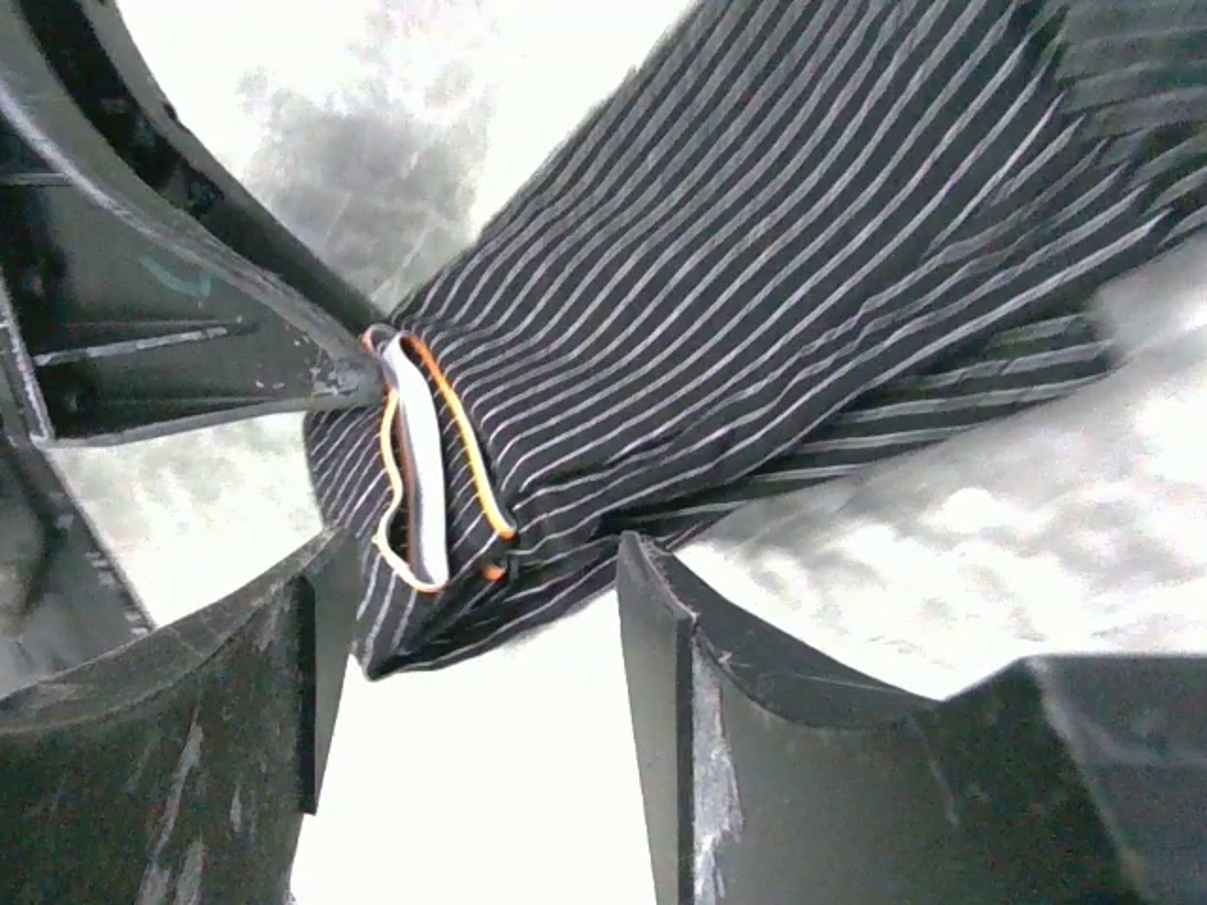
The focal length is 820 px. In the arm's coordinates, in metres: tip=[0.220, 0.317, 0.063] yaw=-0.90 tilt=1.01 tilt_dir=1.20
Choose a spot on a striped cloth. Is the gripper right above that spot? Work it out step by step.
Striped cloth: at (779, 278)
Where the gripper would land: (593, 529)
Gap right in the image ~ 0.035 m
Gap up in the image ~ 0.052 m
Image right, in the arm's axes = (cos(yaw), sin(yaw)) = (cos(-0.90), sin(-0.90)) = (0.622, -0.783)
Image up, in the arm's axes = (-sin(yaw), cos(yaw)) = (0.783, 0.622)
Move = gap right * image right + gap up * image up = 0.035 * (0.622, -0.783) + 0.052 * (0.783, 0.622) = (0.062, 0.005) m
Target = tip + move = (0.220, 0.317) + (0.062, 0.005) = (0.282, 0.322) m
Distance to move = sqrt(0.062**2 + 0.005**2) = 0.062 m
Lined up (within 0.02 m)? 0.062 >= 0.02, so no
